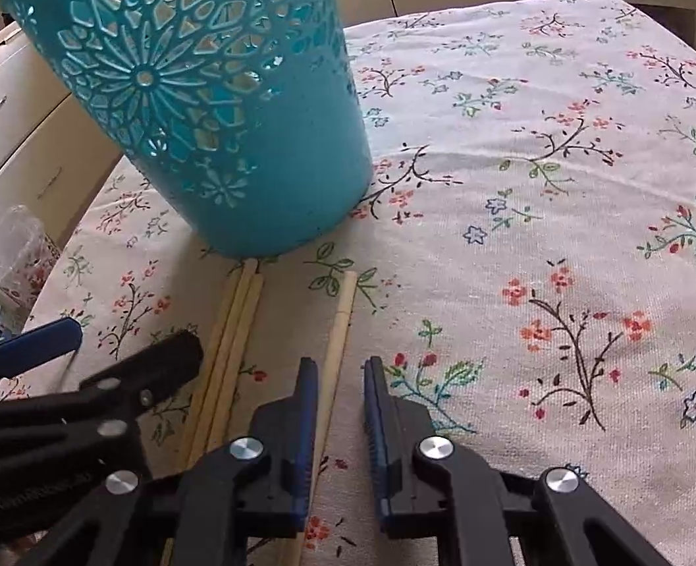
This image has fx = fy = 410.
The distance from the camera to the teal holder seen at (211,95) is 0.116 metres.
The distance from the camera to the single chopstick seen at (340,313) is 0.152 metres.
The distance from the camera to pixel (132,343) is 0.177 metres.
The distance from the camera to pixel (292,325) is 0.156 metres.
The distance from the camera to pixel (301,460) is 0.082 metres.
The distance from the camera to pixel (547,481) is 0.067 metres.
